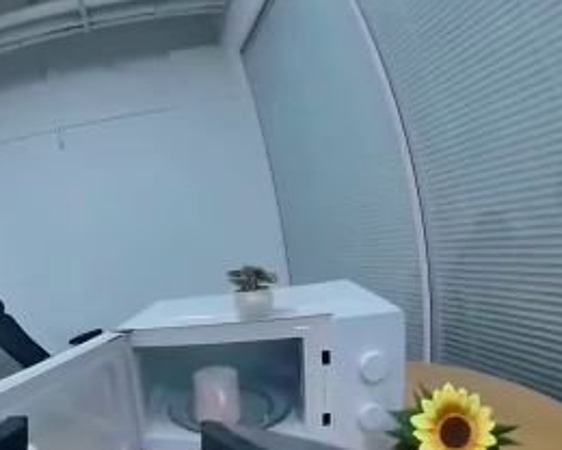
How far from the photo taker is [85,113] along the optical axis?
1.978 meters

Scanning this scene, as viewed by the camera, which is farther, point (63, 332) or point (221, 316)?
point (63, 332)

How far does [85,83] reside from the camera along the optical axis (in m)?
2.005

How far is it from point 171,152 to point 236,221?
654mm

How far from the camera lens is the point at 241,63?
91.52 inches

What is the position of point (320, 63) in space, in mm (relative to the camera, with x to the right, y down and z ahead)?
(222, -729, 1563)

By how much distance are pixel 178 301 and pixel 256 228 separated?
63.31 inches

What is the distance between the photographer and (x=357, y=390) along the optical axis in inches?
18.67

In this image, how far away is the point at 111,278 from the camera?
1908 millimetres

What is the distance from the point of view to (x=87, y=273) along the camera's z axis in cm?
184.7

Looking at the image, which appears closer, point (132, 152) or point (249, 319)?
point (249, 319)

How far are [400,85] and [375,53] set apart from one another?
163mm

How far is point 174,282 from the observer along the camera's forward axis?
81.27 inches

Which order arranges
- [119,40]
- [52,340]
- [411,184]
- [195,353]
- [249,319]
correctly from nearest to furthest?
[249,319] < [195,353] < [411,184] < [52,340] < [119,40]

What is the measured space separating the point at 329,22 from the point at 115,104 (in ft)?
4.943

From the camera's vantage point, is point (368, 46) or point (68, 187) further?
point (68, 187)

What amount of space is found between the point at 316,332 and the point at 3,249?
7.090ft

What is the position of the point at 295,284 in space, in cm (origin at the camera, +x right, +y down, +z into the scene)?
(9.8, 37.4, 218.8)

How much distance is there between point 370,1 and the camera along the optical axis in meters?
1.186

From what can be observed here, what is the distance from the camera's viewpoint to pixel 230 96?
2.416 meters

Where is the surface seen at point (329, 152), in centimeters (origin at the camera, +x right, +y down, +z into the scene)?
(23.7, -33.8, 166.9)

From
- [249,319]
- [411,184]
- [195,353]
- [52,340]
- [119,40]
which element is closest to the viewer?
[249,319]

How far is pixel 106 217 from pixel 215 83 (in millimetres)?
1290
